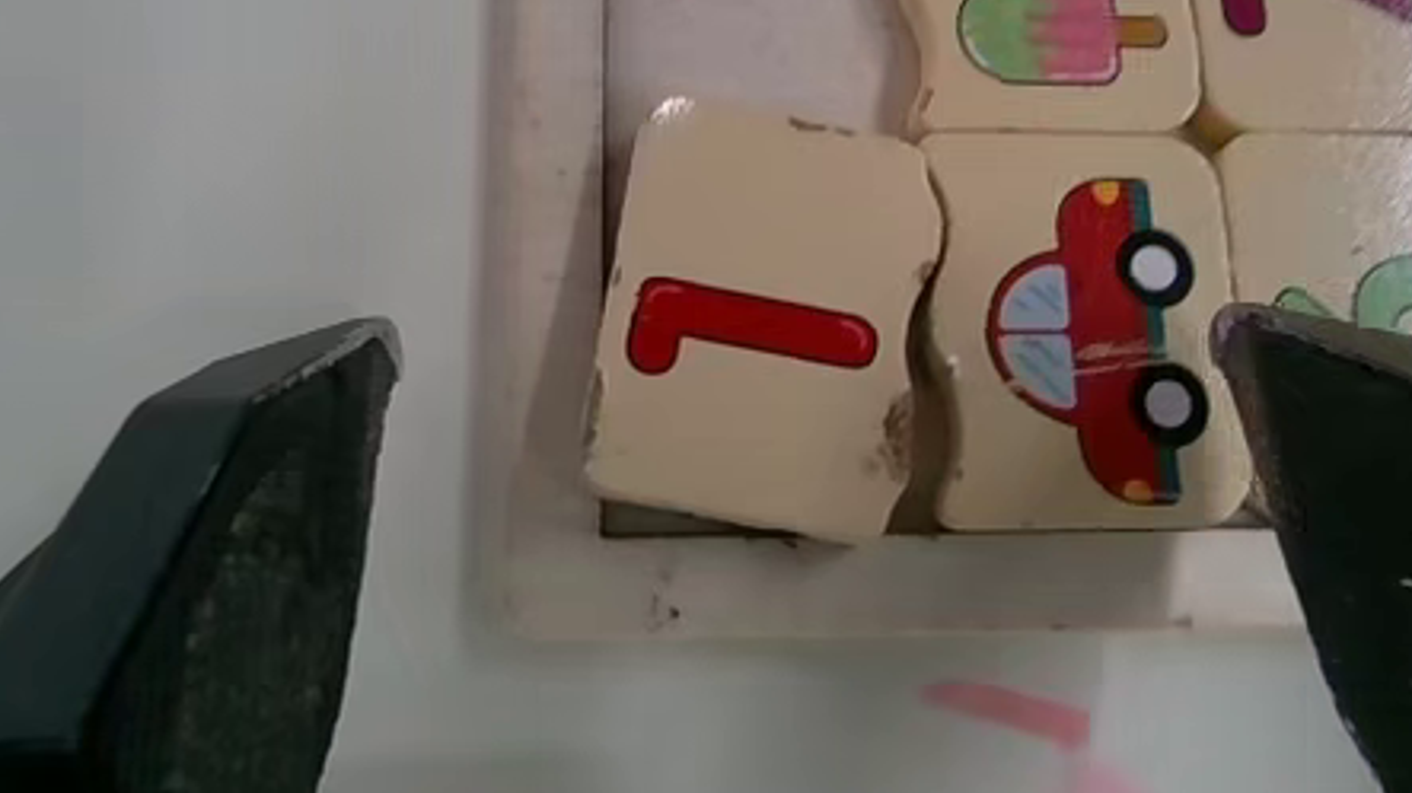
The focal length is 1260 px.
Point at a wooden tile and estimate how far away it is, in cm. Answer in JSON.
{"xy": [776, 240], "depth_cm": 10.9}
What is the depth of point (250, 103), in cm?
11.4
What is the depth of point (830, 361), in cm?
10.6
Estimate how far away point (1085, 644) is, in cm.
10.6
